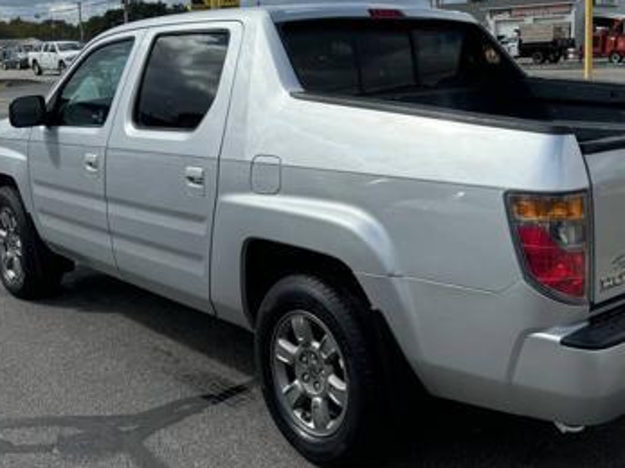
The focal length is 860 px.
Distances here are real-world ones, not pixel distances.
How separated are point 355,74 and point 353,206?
4.09ft

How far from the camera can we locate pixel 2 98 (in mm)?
32676

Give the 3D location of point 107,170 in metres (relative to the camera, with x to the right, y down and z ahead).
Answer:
(-1.09, -0.35, 4.70)

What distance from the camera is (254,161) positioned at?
143 inches

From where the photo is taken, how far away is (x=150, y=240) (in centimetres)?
442

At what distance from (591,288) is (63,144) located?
11.4ft

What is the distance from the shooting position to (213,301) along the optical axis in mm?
4097

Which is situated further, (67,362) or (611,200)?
(67,362)

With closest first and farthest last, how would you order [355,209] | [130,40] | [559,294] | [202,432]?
1. [559,294]
2. [355,209]
3. [202,432]
4. [130,40]

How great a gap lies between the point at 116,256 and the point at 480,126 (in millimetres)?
2599

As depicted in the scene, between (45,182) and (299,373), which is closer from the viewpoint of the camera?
(299,373)

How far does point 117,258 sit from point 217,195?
3.79ft

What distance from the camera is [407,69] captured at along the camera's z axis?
4.47m

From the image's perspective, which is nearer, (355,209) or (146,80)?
(355,209)

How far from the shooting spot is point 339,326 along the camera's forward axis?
3283mm

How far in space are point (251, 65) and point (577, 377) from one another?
6.52ft

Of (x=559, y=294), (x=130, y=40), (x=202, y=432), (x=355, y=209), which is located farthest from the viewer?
(x=130, y=40)

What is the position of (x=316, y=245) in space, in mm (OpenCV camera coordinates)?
(17, 43, 3317)

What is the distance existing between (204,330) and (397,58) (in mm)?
2083

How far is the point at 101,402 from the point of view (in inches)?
174

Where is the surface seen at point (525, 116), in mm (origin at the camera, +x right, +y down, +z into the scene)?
(1231, -684, 4841)

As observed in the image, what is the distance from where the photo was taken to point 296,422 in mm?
3681

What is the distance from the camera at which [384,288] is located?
10.1 feet
